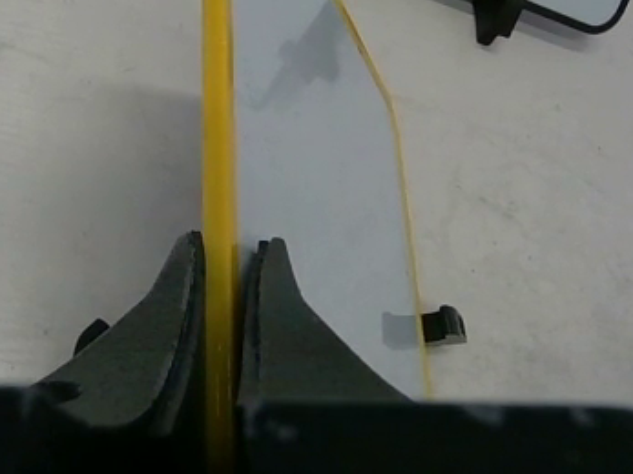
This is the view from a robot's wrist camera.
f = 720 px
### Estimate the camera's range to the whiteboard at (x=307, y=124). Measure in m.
The estimated depth of the whiteboard at (x=307, y=124) from the camera is 0.201m.

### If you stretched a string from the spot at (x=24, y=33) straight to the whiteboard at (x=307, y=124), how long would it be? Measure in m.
The vector from the spot at (x=24, y=33) to the whiteboard at (x=307, y=124) has a length of 0.174m.

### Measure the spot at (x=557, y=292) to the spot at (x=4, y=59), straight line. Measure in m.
The spot at (x=557, y=292) and the spot at (x=4, y=59) sit about 0.308m from each other.

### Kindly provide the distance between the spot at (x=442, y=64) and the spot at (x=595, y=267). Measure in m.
The Euclidean distance from the spot at (x=442, y=64) to the spot at (x=595, y=267) measures 0.147m.

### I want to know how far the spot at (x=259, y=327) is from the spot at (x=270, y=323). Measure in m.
Between the spot at (x=259, y=327) and the spot at (x=270, y=323), the distance is 0.002m.

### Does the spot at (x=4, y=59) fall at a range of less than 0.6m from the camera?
yes

